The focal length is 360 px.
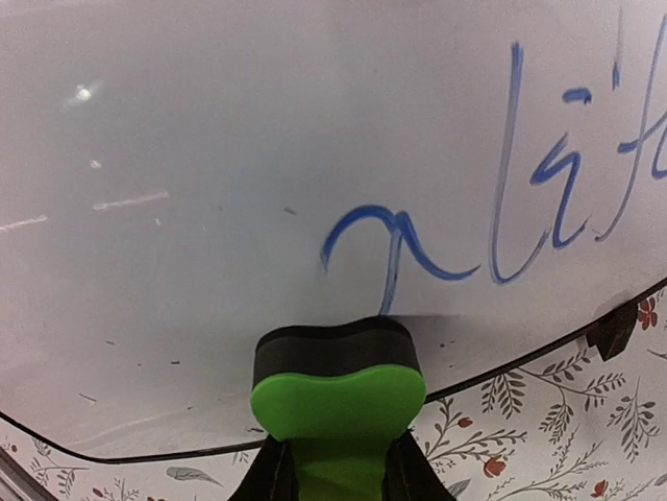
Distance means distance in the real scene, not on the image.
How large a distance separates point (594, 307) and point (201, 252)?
13.1 centimetres

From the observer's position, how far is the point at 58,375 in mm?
86

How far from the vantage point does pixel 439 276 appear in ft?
0.27

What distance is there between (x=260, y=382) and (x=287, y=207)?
0.04m

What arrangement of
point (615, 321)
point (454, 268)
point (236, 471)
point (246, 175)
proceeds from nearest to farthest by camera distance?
point (246, 175) < point (454, 268) < point (615, 321) < point (236, 471)

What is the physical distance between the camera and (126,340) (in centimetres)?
8.0

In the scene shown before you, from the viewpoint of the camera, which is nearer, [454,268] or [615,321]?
[454,268]

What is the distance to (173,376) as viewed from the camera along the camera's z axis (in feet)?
0.30

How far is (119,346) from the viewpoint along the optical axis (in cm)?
8.1

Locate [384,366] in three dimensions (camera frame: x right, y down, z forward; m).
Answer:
(0.010, 0.024, 0.070)

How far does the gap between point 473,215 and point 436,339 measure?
4.2cm

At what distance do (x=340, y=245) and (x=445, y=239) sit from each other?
2.3 cm

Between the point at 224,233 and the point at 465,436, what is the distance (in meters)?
0.14

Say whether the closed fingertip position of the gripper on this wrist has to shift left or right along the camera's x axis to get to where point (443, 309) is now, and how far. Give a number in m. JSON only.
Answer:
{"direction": "right", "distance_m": 0.027}

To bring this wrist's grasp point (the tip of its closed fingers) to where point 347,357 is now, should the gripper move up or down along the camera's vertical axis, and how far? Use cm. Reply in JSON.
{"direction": "up", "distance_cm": 2.9}

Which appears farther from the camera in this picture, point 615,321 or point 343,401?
point 615,321

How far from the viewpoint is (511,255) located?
8.1 centimetres

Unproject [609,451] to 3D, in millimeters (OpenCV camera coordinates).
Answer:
(151, 112, 133)

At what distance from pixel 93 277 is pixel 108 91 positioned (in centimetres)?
4.2

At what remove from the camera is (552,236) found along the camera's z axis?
0.08 m

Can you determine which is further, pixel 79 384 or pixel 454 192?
pixel 79 384

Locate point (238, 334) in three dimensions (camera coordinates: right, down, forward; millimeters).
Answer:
(-24, 21, 84)

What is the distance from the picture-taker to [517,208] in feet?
0.24

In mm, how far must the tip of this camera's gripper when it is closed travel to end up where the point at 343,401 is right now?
28

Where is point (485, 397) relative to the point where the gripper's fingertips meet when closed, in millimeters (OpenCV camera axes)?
(67, 15, 49)

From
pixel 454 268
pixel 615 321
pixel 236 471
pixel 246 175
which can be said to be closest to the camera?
pixel 246 175

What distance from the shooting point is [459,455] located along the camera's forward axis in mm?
141
